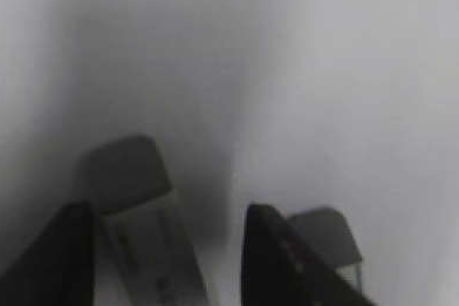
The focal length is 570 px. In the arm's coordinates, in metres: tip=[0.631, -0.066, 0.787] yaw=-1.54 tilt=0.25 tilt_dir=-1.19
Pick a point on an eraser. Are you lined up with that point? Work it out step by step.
Eraser: pixel (162, 283)
Spot straight below the gripper: (166, 244)
Gap right in the image ≈ -0.002 m
Gap up in the image ≈ -0.007 m
Image right, in the arm's axes = (cos(yaw), sin(yaw)) = (cos(-1.54), sin(-1.54)) = (0.031, -1.000)
Image up, in the arm's axes = (-sin(yaw), cos(yaw)) = (1.000, 0.031)
Move = gap right × image right + gap up × image up = -0.002 × (0.031, -1.000) + (-0.007) × (1.000, 0.031) = (-0.007, 0.002) m
New position = tip + move = (0.631, -0.066) + (-0.007, 0.002) = (0.624, -0.064) m
Distance to move = √((-0.007)² + 0.002²) = 0.007 m
Lined up (within 0.02 m)? 0.007 < 0.02, so yes
